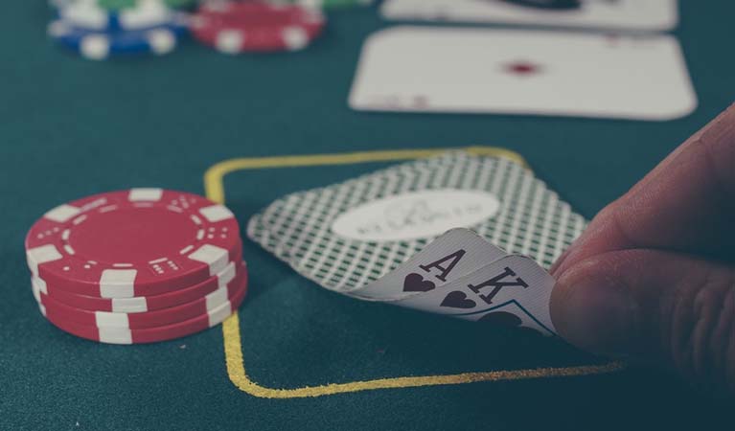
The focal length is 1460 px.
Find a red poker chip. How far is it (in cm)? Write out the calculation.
Location: (143, 317)
Endpoints: (47, 311), (246, 284)
Span in pixels = sqrt((246 - 47)**2 + (311 - 284)**2) = 201 px
Physical span ~ 3.7 cm
Distance = focal length * physical span / span in pixels = 1460 * 3.7 / 201 = 26.9 cm
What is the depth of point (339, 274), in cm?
28.9
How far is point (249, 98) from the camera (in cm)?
37.8
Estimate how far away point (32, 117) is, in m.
0.365
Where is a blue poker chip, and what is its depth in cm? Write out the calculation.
Location: (115, 39)
Endpoints: (49, 34), (176, 41)
Span in pixels = sqrt((176 - 49)**2 + (41 - 34)**2) = 127 px
Physical span ~ 3.5 cm
Distance = focal length * physical span / span in pixels = 1460 * 3.5 / 127 = 40.2 cm
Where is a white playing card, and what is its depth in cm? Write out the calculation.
Location: (521, 75)
Endpoints: (357, 69), (688, 78)
Span in pixels = sqrt((688 - 357)**2 + (78 - 69)**2) = 331 px
Physical span ~ 8.9 cm
Distance = focal length * physical span / span in pixels = 1460 * 8.9 / 331 = 39.3 cm
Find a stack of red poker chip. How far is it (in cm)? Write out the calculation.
Location: (137, 265)
Endpoints: (30, 267), (244, 263)
Span in pixels = sqrt((244 - 30)**2 + (267 - 263)**2) = 214 px
Physical span ~ 4.0 cm
Distance = focal length * physical span / span in pixels = 1460 * 4.0 / 214 = 27.3 cm
